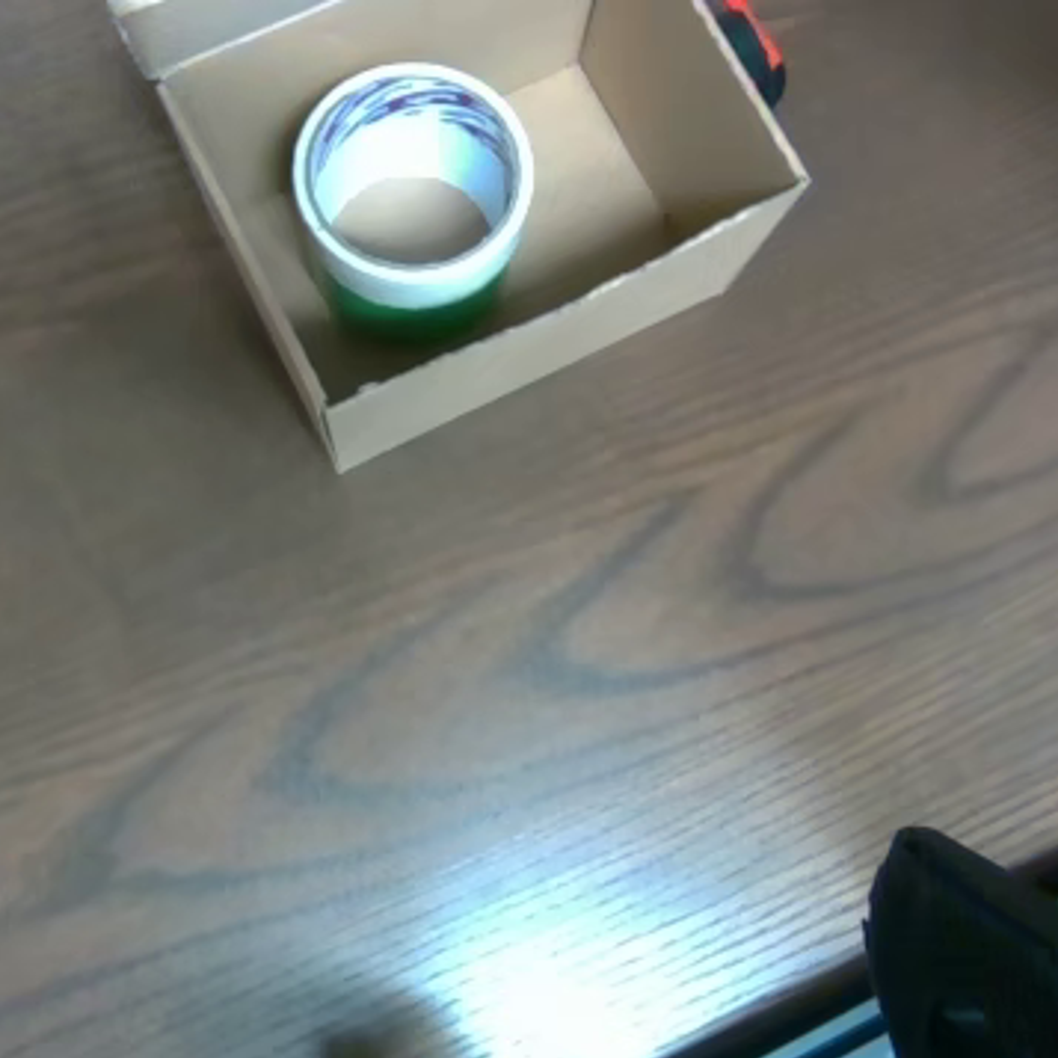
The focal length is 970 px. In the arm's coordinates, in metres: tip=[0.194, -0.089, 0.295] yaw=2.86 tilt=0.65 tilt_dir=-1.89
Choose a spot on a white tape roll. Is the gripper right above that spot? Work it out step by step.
White tape roll: at (410, 120)
Going straight down, the gripper lands at: (396, 757)
Offset right in the picture ≈ 0.002 m
Offset up in the picture ≈ 0.253 m
Picture right, in the arm's axes = (cos(yaw), sin(yaw)) = (cos(2.86), sin(2.86)) = (-0.961, 0.278)
Picture up, in the arm's axes = (-sin(yaw), cos(yaw)) = (-0.278, -0.961)
Move = offset right × picture right + offset up × picture up = 0.002 × (-0.961, 0.278) + 0.253 × (-0.278, -0.961) = (-0.072, -0.243) m
Goal = tip + move = (0.194, -0.089) + (-0.072, -0.243) = (0.122, -0.332) m
Distance to move = √((-0.072)² + (-0.243)²) = 0.253 m
Lined up (within 0.02 m)? 0.253 ≥ 0.02, so no
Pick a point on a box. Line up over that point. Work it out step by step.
Box: at (668, 167)
Going straight down, the gripper lands at: (396, 757)
Offset right in the picture ≈ 0.113 m
Offset up in the picture ≈ 0.249 m
Picture right, in the arm's axes = (cos(yaw), sin(yaw)) = (cos(2.86), sin(2.86)) = (-0.961, 0.278)
Picture up, in the arm's axes = (-sin(yaw), cos(yaw)) = (-0.278, -0.961)
Move = offset right × picture right + offset up × picture up = 0.113 × (-0.961, 0.278) + 0.249 × (-0.278, -0.961) = (-0.178, -0.208) m
Goal = tip + move = (0.194, -0.089) + (-0.178, -0.208) = (0.016, -0.297) m
Distance to move = √((-0.178)² + (-0.208)²) = 0.274 m
Lined up already (within 0.02 m)? 0.274 ≥ 0.02, so no
